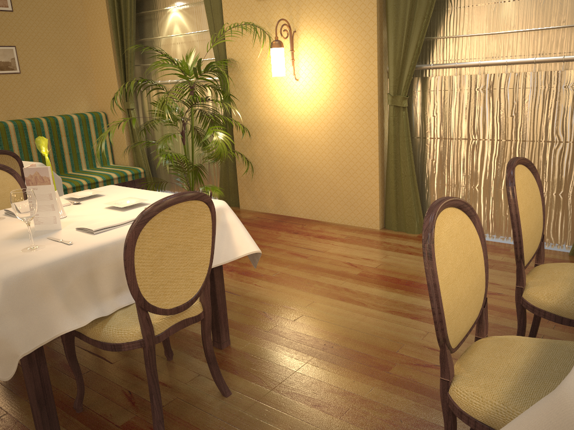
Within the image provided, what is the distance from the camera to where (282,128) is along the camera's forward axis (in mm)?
4827

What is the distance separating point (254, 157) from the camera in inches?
202

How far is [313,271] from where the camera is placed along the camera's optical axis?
360 centimetres

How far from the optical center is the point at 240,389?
2293mm

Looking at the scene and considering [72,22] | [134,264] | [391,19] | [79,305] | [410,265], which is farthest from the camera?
[72,22]

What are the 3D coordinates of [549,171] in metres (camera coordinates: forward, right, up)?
(3.65, 1.86, 0.31)

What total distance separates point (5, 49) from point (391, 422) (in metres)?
5.67

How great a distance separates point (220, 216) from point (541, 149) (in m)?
2.49

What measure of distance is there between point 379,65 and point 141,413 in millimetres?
3113

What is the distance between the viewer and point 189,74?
4.53 metres

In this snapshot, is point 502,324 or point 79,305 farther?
point 502,324

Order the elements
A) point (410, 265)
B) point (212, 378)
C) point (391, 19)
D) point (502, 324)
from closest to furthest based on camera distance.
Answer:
point (212, 378) → point (502, 324) → point (410, 265) → point (391, 19)

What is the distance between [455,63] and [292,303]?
2.21 meters

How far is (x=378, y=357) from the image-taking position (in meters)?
2.48

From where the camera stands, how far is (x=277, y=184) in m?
5.04

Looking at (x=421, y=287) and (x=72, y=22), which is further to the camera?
(x=72, y=22)

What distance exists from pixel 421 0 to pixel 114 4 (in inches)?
147

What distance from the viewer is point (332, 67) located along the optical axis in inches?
171

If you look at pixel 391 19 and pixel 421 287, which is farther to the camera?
pixel 391 19

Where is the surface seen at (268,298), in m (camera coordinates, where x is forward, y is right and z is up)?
(3.20, -0.11, -0.52)

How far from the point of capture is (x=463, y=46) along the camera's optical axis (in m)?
3.87

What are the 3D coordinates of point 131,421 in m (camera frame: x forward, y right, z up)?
(2.12, -0.64, -0.85)

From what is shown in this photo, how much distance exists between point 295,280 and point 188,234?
5.26 ft
